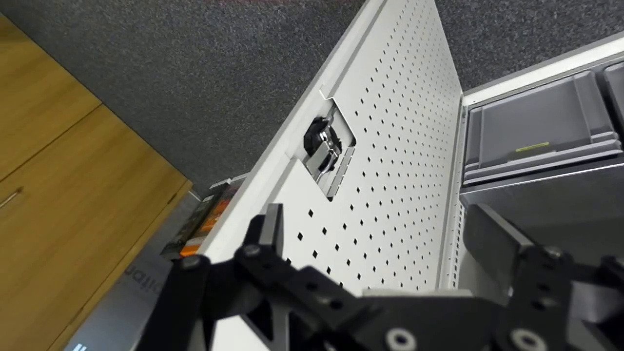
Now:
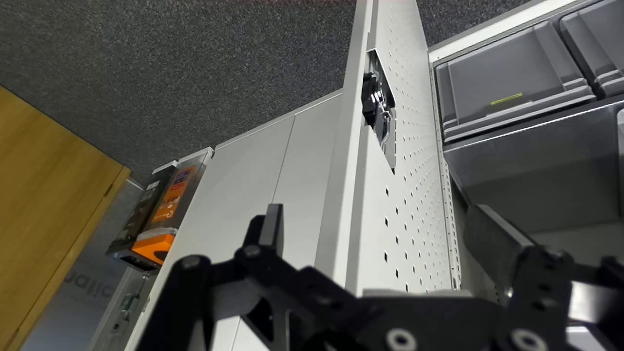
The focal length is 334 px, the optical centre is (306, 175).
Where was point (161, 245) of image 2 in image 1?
hidden
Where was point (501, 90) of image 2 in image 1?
[528, 138]
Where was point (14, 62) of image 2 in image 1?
[115, 86]
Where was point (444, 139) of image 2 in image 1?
[463, 182]
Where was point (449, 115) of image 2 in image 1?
[473, 158]
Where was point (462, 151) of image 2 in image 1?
[479, 195]
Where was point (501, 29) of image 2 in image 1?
[540, 77]
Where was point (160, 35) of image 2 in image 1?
[224, 70]
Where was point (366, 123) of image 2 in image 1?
[305, 156]
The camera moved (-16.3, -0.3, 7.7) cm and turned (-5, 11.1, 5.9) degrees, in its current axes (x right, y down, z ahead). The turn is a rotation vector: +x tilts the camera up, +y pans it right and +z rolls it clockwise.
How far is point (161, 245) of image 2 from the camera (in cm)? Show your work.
Same point in image 1: hidden, so can't triangulate
Depth ≈ 177.6 cm
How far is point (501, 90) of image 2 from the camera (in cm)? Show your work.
Same point in image 1: (528, 138)
Lens distortion: small
Without the rotation = (528, 138) rotated by (5, -11.1, -5.9) degrees = (441, 96)
Disparity in x = 441 - 501 = -60 px
Pixels from centre = 441 - 306 = 135 px
Depth = (focal length × move right - pixels from centre × move ahead) / disparity = (334 × (-16.3) - 135 × 7.7) / (-60) = (-5444.2 - 1039.5) / (-60) = -6483.7 / (-60) = 108.1 cm
